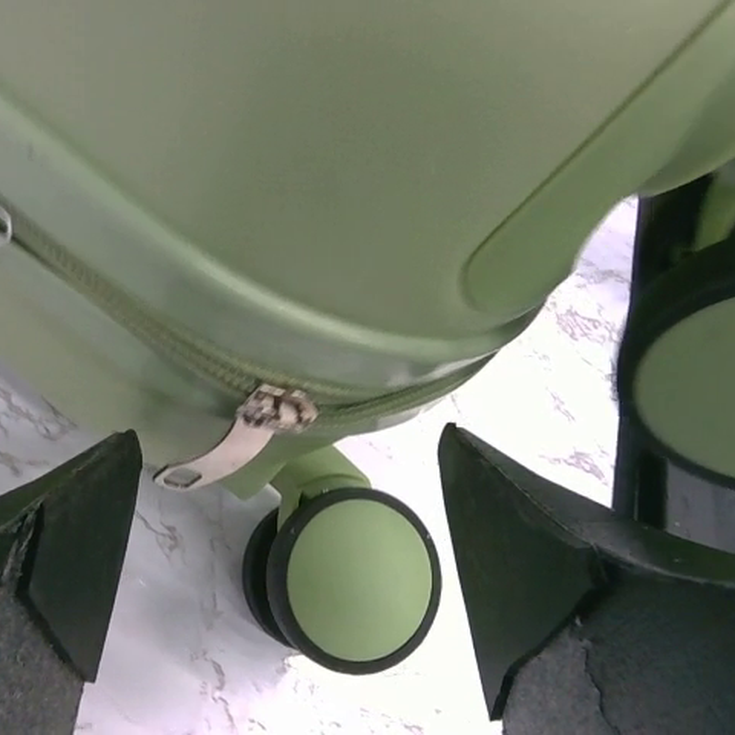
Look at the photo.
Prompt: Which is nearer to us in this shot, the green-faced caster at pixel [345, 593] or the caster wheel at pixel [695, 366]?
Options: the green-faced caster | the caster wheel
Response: the caster wheel

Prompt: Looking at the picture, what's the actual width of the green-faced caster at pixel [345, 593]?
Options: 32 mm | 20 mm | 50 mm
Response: 50 mm

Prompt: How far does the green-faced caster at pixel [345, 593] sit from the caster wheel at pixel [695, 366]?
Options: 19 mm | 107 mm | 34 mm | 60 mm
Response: 107 mm

